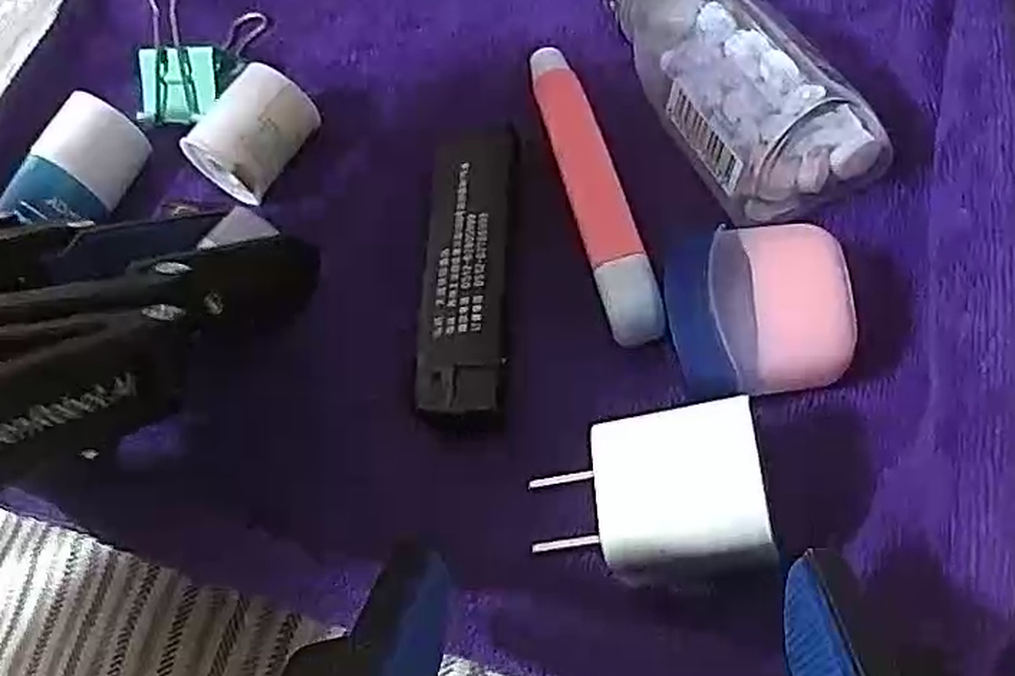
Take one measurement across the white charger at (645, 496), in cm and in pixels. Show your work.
True size: about 2.9 cm
Endpoints: (631, 418), (661, 583)
Size in pixels = sqrt((661 - 631)^2 + (583 - 418)^2) = 168 px
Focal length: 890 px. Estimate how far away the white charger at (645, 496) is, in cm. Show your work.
Depth = focal length * true size / size in pixels = 890 * 2.9 / 168 = 15.4 cm
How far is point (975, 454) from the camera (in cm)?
12.9
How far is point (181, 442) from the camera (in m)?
0.206
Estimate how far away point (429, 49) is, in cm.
25.0
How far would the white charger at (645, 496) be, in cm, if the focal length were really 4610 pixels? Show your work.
Depth = focal length * true size / size in pixels = 4610 * 2.9 / 168 = 79.6 cm
